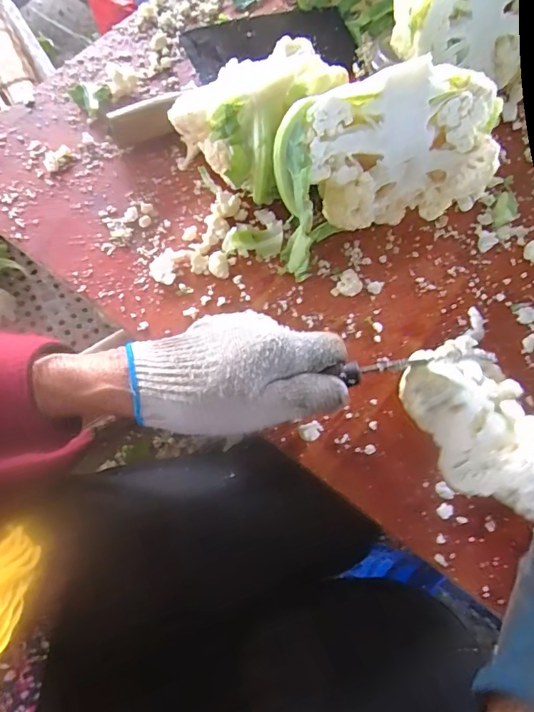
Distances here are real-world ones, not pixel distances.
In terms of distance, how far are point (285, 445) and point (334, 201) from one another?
18.7 cm

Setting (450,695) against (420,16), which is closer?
(450,695)

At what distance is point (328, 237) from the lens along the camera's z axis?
0.39m

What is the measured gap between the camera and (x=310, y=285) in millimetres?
378

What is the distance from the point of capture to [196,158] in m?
0.41

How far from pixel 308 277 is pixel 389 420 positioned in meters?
0.13

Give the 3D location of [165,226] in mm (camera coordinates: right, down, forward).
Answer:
(-85, -109, 393)

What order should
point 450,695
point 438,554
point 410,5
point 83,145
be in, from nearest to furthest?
point 450,695, point 438,554, point 410,5, point 83,145

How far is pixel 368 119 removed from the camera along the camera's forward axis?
1.069 feet

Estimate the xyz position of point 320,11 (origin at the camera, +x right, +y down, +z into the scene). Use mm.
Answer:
(53, -343, 464)

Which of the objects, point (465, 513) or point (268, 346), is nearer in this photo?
point (268, 346)

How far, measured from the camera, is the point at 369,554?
0.31 m

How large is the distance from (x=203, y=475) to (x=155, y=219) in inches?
8.51

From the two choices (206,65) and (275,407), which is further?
(206,65)

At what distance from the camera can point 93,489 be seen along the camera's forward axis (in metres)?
0.33

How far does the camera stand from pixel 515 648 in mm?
229

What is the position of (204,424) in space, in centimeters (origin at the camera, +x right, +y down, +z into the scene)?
(-3.6, 4.0, 26.7)

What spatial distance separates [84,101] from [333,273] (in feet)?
0.93

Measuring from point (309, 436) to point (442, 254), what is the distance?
197 mm

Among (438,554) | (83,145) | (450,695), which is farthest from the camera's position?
(83,145)

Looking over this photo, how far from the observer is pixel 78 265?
0.38 m

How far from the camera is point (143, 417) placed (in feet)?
0.87

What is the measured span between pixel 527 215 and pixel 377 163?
0.537ft
